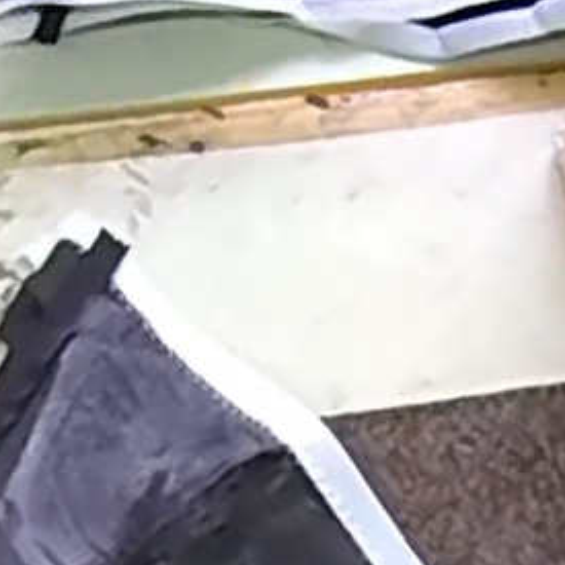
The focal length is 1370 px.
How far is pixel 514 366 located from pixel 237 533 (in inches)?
5.96

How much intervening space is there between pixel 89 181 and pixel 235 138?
69 mm

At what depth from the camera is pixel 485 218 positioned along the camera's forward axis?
23.62 inches

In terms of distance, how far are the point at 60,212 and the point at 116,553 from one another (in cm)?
18.3

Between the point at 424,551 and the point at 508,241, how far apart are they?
0.160m

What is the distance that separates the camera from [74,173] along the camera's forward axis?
0.613 metres

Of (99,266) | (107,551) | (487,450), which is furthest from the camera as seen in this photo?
(99,266)

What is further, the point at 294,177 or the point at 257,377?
the point at 294,177

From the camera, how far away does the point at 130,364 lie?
53.8 centimetres

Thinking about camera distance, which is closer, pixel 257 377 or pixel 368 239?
pixel 257 377

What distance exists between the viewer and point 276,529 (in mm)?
481

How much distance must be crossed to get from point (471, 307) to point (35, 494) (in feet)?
0.652

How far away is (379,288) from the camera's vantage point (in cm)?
57.9

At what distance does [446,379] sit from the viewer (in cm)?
55.8

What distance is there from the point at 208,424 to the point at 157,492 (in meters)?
0.040

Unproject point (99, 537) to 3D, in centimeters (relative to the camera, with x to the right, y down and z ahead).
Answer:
(-6.2, 8.6, 47.5)

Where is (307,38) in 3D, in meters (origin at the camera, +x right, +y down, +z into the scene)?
(0.012, -0.121, 0.671)

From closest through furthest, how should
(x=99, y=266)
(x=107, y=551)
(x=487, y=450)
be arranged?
(x=107, y=551)
(x=487, y=450)
(x=99, y=266)

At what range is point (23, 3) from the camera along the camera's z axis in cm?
63.3

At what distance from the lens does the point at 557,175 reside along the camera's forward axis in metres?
0.605

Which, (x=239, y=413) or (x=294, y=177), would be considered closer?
(x=239, y=413)

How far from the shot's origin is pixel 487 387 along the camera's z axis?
55.8cm

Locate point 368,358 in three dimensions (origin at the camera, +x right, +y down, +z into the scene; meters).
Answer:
(0.035, 0.031, 0.560)
